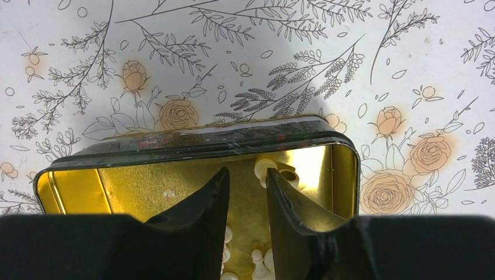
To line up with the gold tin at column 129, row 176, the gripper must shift left.
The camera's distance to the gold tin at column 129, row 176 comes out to 7 inches.
